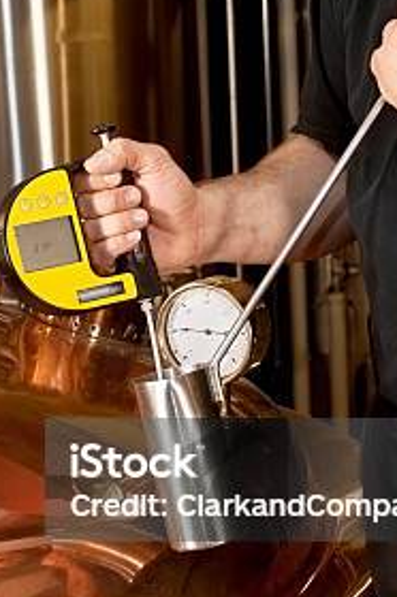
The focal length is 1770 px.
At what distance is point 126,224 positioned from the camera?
149 cm

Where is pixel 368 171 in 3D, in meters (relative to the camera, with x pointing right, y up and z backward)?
(0.14, 0.11, -1.48)

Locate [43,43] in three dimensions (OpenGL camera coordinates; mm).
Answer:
(-211, 348, -2412)

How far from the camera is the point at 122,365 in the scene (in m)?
1.60

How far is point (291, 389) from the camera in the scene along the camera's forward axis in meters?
3.32

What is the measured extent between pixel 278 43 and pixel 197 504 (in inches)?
79.2

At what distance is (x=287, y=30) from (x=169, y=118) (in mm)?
599

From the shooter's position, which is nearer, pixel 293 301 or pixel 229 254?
pixel 229 254

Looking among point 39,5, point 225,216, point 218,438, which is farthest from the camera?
point 39,5

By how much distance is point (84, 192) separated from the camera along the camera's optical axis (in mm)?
1482

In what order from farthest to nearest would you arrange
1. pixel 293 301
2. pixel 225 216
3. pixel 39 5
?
pixel 293 301 > pixel 39 5 > pixel 225 216

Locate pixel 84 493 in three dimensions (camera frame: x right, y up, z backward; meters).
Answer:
(-0.09, -0.15, -1.38)

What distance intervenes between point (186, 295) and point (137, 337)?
0.20m

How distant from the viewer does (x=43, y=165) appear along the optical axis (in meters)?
2.43

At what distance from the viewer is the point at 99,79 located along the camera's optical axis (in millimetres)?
2480

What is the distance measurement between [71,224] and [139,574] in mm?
293

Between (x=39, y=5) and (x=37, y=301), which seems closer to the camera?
(x=37, y=301)

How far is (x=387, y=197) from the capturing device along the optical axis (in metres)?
1.44

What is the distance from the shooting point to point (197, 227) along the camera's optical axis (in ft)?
5.32

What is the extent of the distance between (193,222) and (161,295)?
0.49 ft

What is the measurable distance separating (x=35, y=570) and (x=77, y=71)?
1.25 meters

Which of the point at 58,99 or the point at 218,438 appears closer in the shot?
the point at 218,438

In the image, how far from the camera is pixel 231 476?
1381 mm
